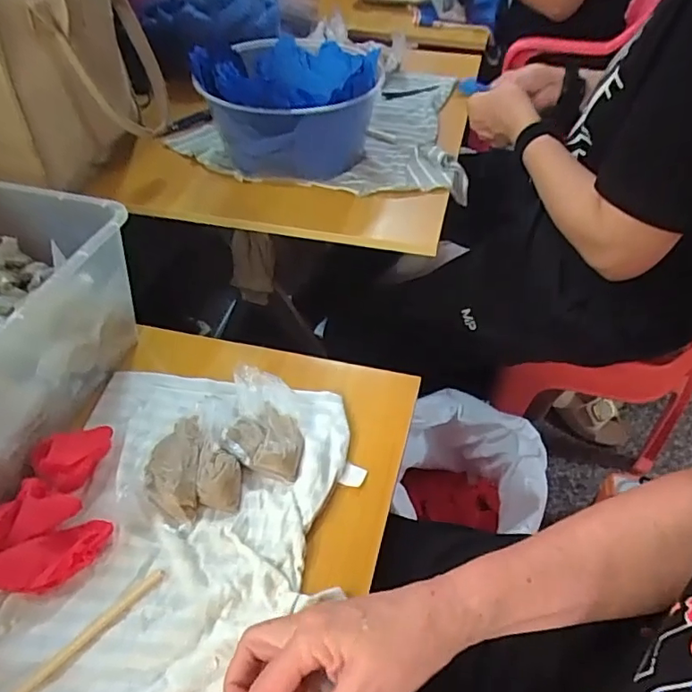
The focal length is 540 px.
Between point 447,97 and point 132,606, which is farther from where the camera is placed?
point 447,97

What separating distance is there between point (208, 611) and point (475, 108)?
0.689 metres

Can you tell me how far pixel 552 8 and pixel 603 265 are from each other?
3.381 ft

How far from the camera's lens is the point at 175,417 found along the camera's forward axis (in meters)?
0.504

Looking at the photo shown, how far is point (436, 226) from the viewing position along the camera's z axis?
0.632 metres

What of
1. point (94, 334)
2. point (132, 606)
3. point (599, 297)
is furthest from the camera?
point (599, 297)

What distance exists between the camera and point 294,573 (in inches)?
15.52

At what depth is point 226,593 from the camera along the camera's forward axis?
0.384 meters

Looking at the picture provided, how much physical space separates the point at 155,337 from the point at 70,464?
0.181 m

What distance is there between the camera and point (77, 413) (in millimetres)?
508

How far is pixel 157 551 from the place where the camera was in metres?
0.415

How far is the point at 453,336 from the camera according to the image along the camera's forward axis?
0.750 meters

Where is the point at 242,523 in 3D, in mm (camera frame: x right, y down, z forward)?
(-82, 142, 425)

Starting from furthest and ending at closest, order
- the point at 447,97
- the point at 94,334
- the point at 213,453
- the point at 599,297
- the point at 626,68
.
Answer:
1. the point at 447,97
2. the point at 599,297
3. the point at 626,68
4. the point at 94,334
5. the point at 213,453

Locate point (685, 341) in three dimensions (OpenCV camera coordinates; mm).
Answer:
(460, -4, 710)

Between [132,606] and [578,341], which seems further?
[578,341]

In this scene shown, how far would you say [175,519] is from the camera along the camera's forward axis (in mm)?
426

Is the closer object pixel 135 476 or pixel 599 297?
pixel 135 476

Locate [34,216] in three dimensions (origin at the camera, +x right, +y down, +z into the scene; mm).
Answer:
(-289, -119, 524)

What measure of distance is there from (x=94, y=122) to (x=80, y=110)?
2.4 centimetres

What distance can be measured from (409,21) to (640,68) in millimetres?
886

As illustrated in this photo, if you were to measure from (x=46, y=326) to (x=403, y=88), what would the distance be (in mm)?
680

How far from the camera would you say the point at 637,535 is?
1.039 ft
